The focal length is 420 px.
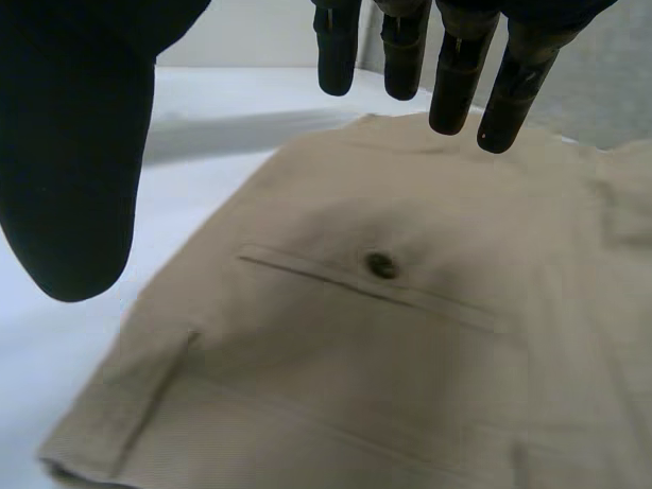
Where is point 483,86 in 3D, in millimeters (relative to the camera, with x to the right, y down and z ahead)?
(286, -287, 759)

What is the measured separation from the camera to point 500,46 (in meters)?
0.718

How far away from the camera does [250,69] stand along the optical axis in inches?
27.56

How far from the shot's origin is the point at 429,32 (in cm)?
81.0

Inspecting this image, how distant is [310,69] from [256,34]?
129 millimetres

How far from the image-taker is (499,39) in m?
0.716

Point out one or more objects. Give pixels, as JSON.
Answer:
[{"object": "shorts", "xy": [430, 355]}]

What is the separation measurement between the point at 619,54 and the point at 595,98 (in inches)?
2.46

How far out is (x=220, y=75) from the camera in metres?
0.627

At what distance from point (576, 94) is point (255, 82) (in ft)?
1.638

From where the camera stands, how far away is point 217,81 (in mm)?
592

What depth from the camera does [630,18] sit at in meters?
0.587

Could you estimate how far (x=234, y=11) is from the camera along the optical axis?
65.3 centimetres

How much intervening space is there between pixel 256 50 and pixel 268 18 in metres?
0.055

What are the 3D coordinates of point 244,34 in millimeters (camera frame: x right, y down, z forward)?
(-134, -347, 684)
